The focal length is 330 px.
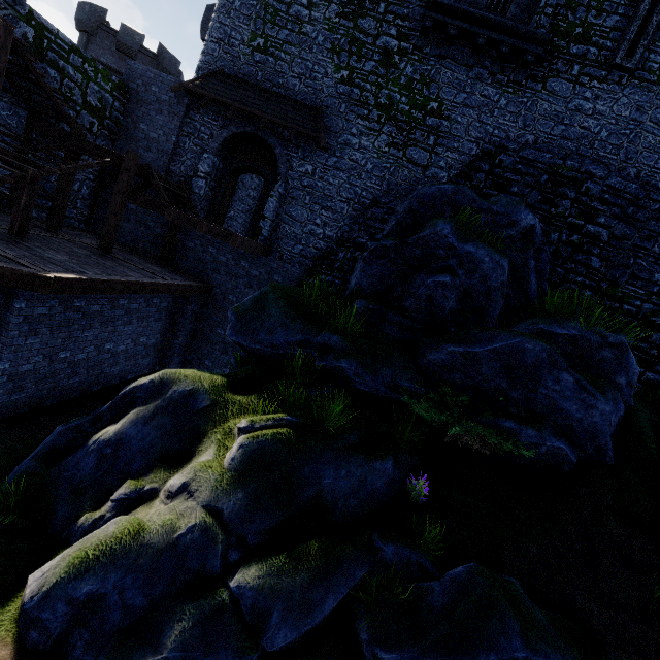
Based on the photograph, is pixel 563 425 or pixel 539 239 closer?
pixel 563 425

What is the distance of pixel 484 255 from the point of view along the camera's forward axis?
8.45 meters

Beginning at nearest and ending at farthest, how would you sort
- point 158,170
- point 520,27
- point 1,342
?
point 1,342
point 520,27
point 158,170

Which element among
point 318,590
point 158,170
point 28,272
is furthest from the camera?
point 158,170

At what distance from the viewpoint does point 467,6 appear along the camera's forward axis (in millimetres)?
11711

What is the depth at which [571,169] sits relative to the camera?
11.2 metres

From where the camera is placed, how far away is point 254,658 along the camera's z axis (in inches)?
175

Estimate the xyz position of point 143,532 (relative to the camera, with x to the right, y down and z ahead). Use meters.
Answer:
(-2.67, 2.91, 4.74)

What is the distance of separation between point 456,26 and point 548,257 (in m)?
8.39

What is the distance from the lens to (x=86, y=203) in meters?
13.6

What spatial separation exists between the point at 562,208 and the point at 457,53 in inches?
259

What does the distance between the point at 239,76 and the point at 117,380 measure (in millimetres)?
12236

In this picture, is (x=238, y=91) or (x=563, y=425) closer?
(x=563, y=425)

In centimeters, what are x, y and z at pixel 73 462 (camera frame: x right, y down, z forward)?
(-476, 246, 612)

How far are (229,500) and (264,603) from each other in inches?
57.8

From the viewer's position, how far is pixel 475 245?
8.62 m

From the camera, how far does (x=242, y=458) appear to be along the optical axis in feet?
18.4

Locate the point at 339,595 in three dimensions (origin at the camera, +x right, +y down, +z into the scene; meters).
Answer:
(0.15, 4.12, 5.12)

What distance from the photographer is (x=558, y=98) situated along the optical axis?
36.9ft

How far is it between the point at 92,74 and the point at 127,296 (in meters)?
8.54

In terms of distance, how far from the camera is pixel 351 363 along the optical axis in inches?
302

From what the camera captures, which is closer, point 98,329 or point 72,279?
point 72,279

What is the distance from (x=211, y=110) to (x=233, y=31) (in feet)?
9.67
